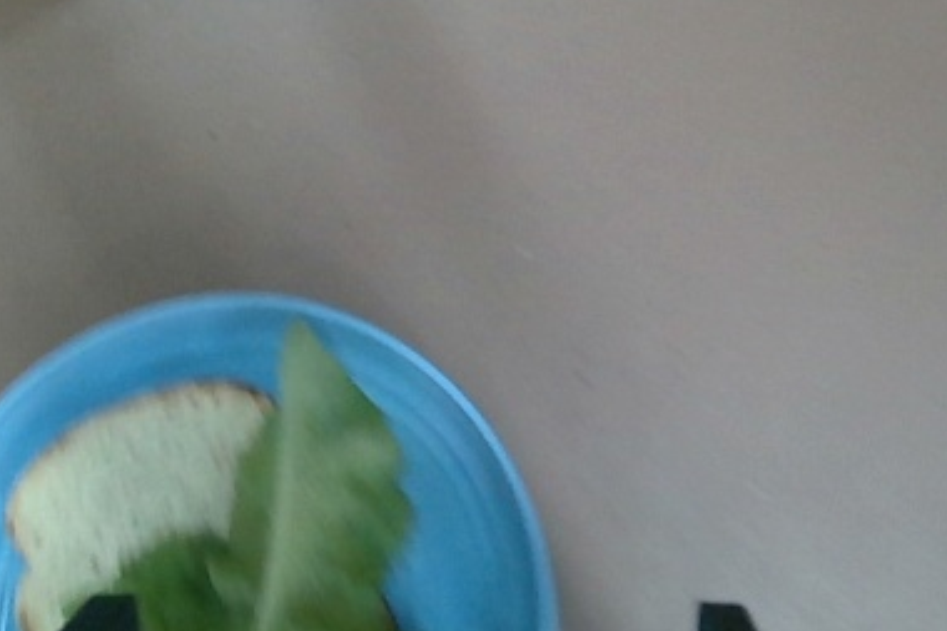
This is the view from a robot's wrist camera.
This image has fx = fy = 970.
[request] Is less or more of the bread at (138, 477) found on the photo's right half than on its left half?
[reply] less
[request] Where would the bread at (138, 477) land, bottom or top, once the image is given a quarter-turn clockwise?
[reply] top
